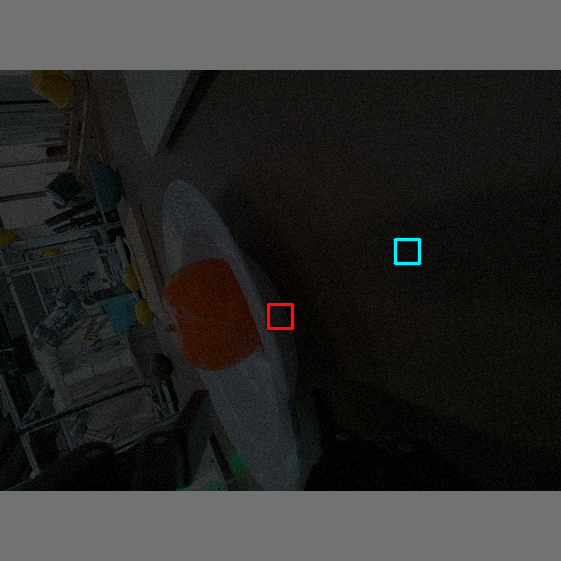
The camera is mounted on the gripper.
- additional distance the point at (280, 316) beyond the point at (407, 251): 0.060 m
